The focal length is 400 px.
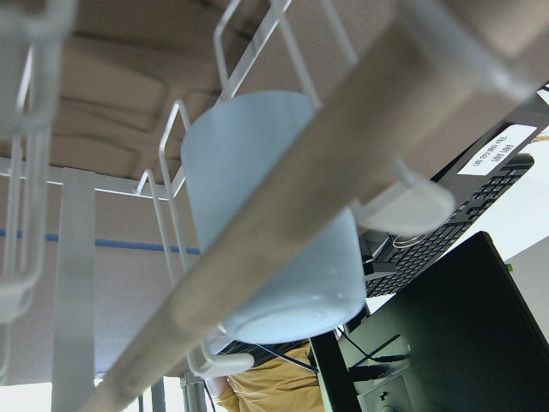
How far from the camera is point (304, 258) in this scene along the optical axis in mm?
130

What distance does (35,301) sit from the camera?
0.405m

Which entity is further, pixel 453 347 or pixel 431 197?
pixel 453 347

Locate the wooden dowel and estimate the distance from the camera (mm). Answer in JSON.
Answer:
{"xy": [326, 190], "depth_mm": 58}

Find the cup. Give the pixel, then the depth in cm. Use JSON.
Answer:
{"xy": [227, 163], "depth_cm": 14.8}

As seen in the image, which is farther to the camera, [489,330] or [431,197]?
[489,330]

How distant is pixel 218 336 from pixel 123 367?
1.744 feet

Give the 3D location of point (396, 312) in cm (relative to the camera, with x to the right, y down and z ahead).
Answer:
(17.2, 15.3, 56.4)

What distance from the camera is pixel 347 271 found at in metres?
0.137

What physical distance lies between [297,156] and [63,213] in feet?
0.771

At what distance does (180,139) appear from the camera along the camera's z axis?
273mm

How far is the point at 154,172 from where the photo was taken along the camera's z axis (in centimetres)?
29.3

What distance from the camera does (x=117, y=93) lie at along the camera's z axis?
23.5cm

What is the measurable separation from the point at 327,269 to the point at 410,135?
8.4cm

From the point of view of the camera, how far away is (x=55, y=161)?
10.41 inches

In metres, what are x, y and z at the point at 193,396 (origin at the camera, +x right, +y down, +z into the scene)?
(-0.142, 0.333, 0.686)

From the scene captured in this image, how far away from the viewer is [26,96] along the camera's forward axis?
0.224 meters

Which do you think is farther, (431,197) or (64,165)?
(64,165)

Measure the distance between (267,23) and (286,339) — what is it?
0.161m
